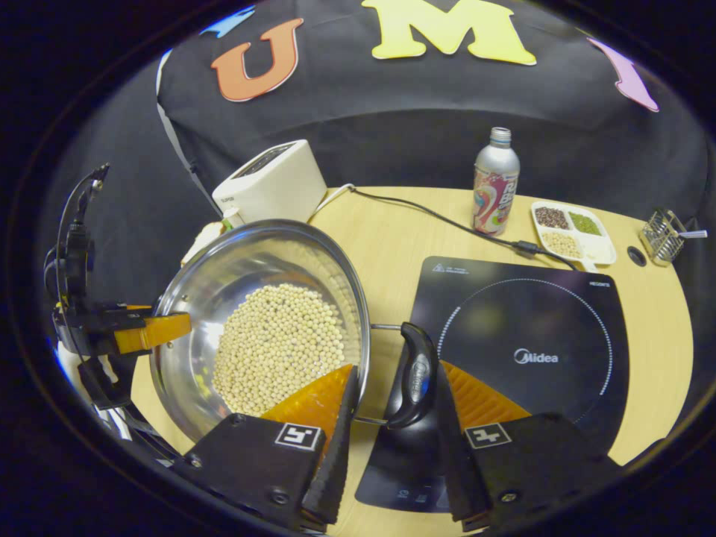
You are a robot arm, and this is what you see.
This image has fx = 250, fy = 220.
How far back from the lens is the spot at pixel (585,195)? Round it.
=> I'd estimate 37 cm.
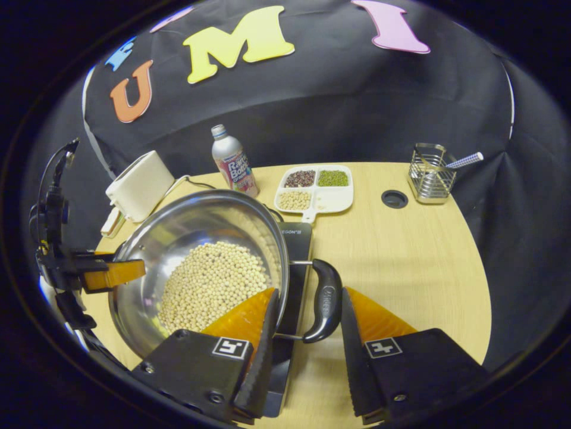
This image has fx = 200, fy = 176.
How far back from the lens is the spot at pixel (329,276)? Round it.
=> I'd estimate 14 cm.
